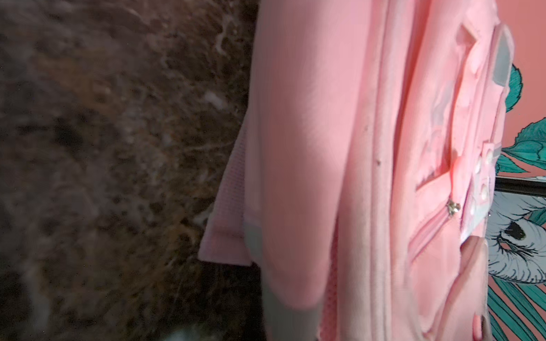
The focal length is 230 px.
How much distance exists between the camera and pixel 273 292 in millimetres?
70

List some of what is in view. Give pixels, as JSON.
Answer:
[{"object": "bag", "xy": [329, 128]}]

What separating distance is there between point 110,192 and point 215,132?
0.038 meters

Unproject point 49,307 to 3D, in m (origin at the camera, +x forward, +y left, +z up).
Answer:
(0.066, 0.058, -0.033)

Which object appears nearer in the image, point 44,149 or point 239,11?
point 44,149

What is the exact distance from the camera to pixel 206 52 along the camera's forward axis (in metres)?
0.085

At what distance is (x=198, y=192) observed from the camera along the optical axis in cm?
8.9

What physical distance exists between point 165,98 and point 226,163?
0.104 feet

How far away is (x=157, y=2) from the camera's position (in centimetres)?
7.3

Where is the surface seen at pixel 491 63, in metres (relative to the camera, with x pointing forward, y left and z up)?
(0.148, -0.146, 0.067)

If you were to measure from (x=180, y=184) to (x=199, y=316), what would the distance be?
49 mm

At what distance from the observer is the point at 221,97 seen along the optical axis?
9.1cm

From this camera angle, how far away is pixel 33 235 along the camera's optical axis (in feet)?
0.203

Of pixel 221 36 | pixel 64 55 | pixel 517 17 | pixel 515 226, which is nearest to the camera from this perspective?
pixel 64 55

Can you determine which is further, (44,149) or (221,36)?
(221,36)

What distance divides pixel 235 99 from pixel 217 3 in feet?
0.112

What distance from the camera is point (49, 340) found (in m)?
0.067

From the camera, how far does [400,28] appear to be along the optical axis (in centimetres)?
5.7
